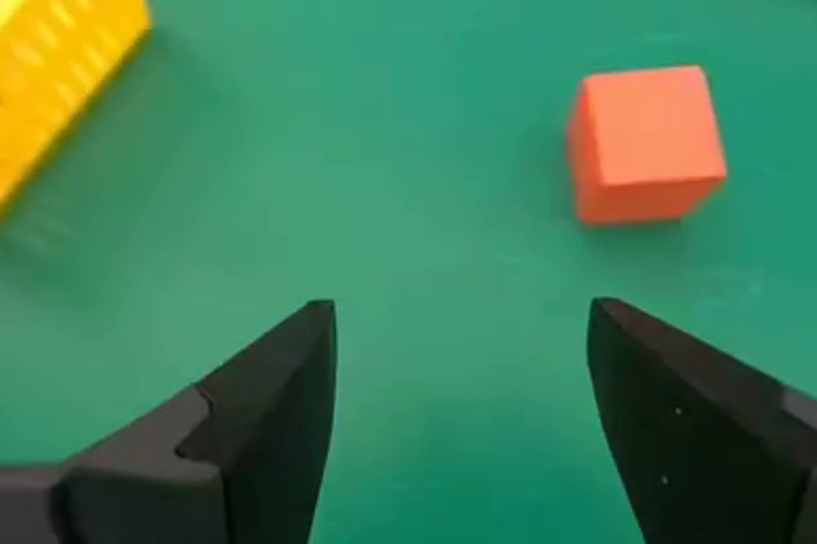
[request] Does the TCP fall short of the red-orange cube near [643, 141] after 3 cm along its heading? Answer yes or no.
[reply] Yes
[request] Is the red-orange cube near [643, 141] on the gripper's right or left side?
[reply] right
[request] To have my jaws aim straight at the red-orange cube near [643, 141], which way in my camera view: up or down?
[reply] up
